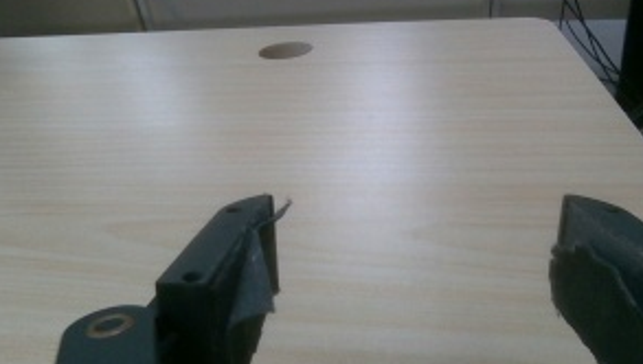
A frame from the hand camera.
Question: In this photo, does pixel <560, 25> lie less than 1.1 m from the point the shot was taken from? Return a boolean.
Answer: false

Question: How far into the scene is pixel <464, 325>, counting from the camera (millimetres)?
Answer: 168 mm, roughly.

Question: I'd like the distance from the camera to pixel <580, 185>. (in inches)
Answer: 9.0 in, roughly.

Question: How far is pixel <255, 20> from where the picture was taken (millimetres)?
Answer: Looks like 1728 mm.

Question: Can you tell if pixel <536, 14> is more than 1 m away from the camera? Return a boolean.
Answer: true

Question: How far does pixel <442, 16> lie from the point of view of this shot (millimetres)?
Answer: Pixel <442, 16> sits about 1614 mm away.

